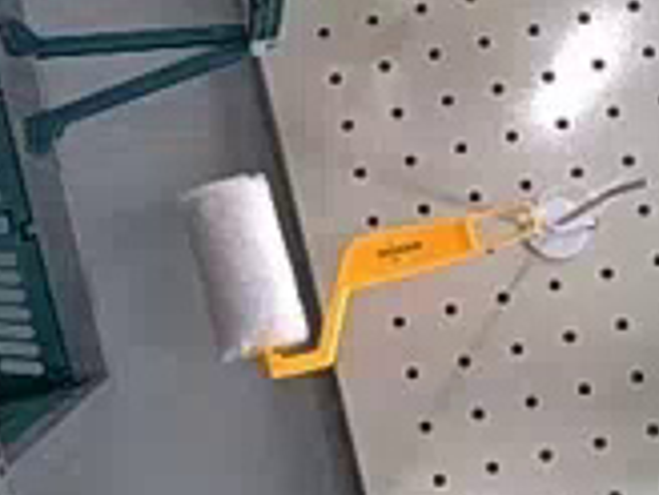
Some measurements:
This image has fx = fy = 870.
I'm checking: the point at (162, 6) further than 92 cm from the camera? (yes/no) no
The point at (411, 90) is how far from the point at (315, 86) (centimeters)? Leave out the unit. 5.5
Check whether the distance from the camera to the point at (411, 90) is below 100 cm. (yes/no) yes
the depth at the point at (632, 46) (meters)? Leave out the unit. 0.524
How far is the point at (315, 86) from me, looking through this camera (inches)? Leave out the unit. 20.3
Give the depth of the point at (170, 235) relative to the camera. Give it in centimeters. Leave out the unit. 52.1
